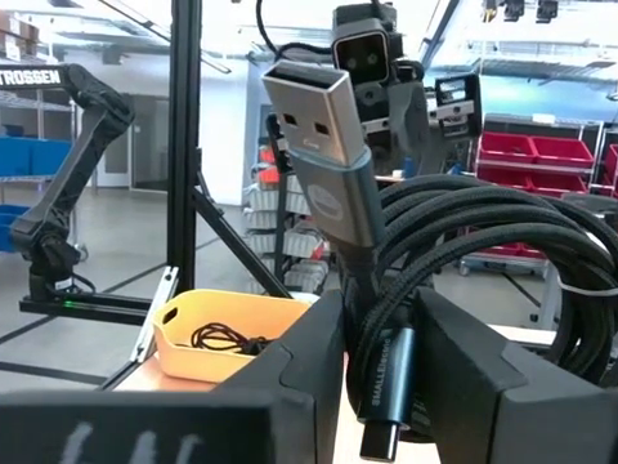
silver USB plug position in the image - (319, 123)
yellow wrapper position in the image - no yellow wrapper visible
